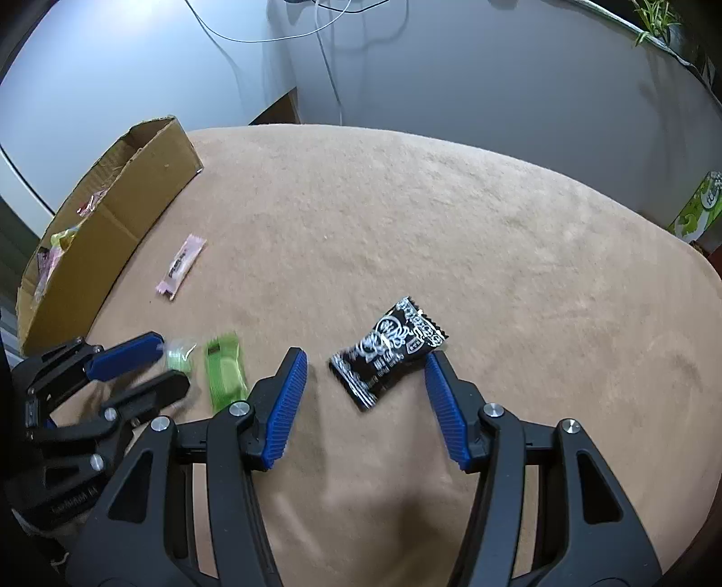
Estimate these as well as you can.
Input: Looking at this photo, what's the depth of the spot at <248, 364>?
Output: 13 cm
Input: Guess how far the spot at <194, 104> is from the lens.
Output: 36 cm
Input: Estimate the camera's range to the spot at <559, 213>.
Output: 15 cm
